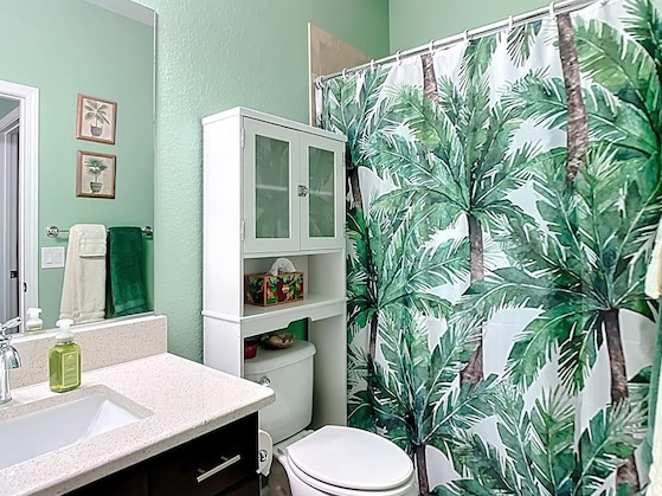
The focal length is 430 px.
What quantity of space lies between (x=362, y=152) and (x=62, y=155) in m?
1.15

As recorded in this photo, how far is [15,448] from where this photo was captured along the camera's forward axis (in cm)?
94

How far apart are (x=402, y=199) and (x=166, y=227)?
3.02ft

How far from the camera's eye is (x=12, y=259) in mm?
1099

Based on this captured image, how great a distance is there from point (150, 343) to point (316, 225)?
2.53 feet

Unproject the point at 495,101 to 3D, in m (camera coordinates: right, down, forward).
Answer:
(0.59, -0.52, 1.56)

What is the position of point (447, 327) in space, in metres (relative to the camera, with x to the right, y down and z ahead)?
(0.44, 0.30, 1.70)

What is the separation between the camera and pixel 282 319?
1602mm

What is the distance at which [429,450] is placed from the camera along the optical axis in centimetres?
177

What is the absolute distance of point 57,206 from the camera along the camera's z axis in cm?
117

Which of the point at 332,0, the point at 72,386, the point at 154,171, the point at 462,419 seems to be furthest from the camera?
the point at 332,0

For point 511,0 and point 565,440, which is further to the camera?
point 511,0

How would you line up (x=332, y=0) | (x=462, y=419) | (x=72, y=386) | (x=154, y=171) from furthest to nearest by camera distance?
(x=332, y=0) → (x=462, y=419) → (x=154, y=171) → (x=72, y=386)

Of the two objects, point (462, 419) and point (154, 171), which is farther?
point (462, 419)

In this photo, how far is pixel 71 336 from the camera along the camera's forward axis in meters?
1.09

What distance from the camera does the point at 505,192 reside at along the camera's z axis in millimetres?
1547

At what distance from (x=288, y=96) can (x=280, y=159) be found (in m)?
0.44

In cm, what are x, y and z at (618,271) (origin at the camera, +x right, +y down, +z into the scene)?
(89, 7, 139)

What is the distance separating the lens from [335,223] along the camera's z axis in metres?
1.87

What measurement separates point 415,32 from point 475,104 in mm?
1110

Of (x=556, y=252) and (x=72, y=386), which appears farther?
(x=556, y=252)

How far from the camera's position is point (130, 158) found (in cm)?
133

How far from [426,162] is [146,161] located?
103 cm
